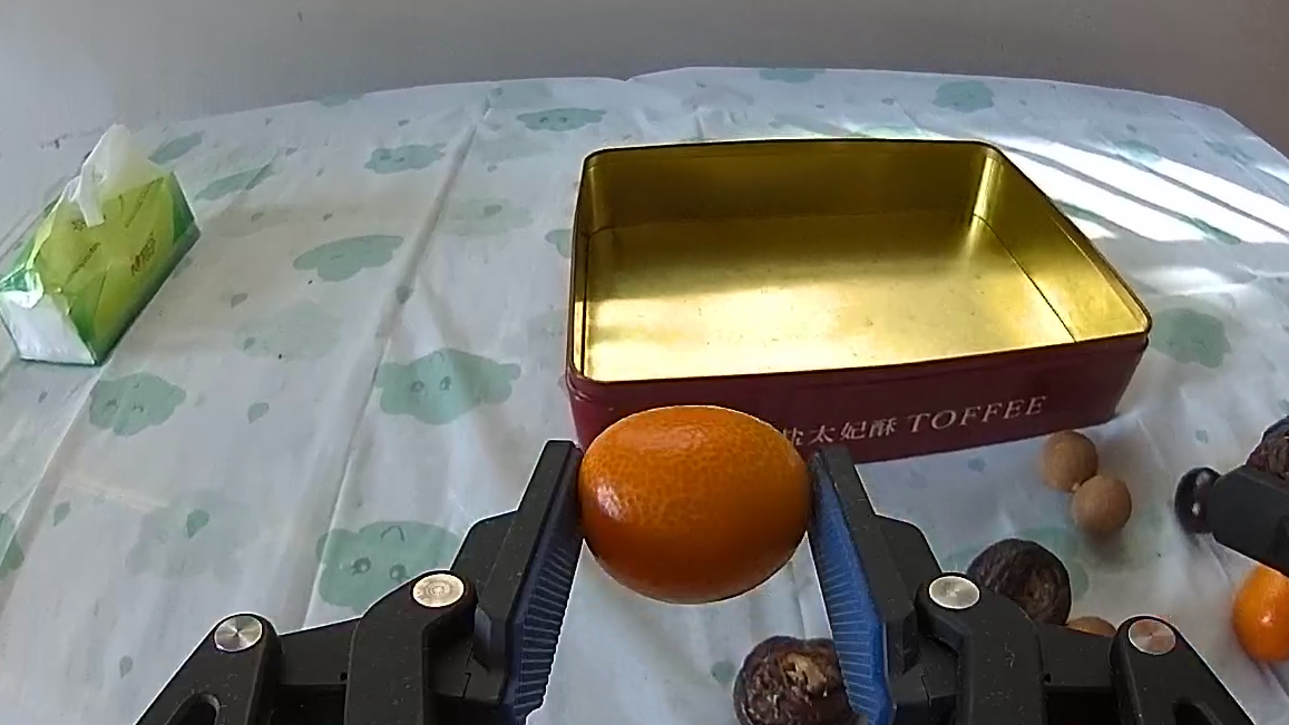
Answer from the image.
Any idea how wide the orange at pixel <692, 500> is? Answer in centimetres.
about 3.7 centimetres
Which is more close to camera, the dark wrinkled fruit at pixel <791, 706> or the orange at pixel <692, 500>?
the orange
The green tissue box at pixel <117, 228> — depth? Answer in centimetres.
about 29.9 centimetres
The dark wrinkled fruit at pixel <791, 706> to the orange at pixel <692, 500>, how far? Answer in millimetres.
about 103 millimetres
